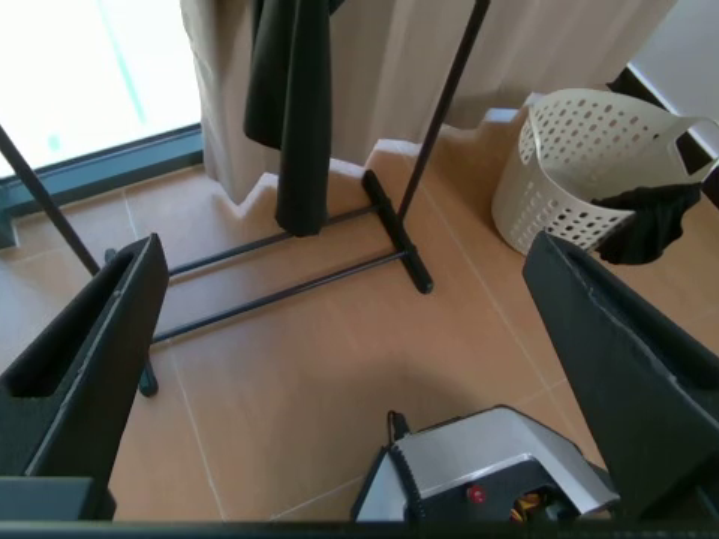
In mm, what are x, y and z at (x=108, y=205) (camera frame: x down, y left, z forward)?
(-182, 713, 1333)

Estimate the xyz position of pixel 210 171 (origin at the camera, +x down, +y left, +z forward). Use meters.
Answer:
(-0.267, 0.405, 1.302)

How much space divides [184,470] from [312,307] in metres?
0.49

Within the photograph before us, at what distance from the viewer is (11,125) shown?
1.13 meters

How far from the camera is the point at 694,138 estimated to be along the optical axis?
160.9 centimetres

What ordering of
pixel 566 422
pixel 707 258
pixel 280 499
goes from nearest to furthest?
pixel 280 499 < pixel 566 422 < pixel 707 258

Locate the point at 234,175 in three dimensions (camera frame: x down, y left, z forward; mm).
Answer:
(-239, 319, 1226)

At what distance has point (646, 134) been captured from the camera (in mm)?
1339

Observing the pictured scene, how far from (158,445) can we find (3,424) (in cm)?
109.9

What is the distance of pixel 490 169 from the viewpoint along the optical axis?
1570mm

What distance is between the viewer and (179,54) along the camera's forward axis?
1199 mm

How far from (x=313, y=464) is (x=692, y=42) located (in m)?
1.59

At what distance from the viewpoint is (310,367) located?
121.2cm

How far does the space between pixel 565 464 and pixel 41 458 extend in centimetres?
96.8

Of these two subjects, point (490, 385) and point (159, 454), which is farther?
point (490, 385)

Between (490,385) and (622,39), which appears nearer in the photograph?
(490,385)

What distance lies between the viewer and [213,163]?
1.25 m

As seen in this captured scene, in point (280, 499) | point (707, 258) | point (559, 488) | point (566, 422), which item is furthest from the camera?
point (707, 258)

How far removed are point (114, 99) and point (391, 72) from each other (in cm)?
71.5

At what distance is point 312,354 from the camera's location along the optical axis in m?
1.23

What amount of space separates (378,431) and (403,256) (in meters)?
0.47

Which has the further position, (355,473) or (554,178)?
(554,178)

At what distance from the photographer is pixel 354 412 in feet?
3.87
